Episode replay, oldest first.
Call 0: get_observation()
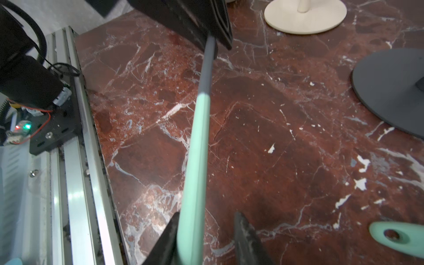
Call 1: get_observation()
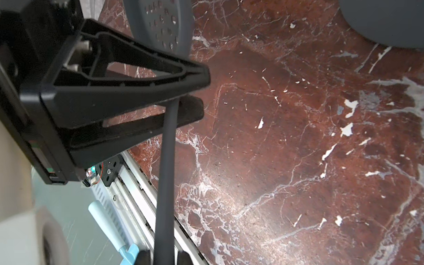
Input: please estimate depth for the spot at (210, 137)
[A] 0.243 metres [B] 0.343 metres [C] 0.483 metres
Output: B
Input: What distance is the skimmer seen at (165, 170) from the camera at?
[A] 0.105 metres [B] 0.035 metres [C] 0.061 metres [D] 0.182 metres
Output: A
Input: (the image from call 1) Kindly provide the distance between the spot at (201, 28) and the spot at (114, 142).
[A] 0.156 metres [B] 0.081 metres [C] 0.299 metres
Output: C
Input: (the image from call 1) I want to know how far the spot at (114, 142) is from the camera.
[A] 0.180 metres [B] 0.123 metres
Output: B
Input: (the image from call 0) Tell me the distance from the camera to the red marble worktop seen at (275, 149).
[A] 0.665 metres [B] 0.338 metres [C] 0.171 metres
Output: C
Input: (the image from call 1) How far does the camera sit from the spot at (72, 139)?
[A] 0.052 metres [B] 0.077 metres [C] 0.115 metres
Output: C
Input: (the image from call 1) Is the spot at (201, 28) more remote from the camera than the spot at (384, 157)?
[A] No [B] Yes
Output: B
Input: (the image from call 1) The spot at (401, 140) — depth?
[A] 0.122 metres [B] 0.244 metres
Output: B
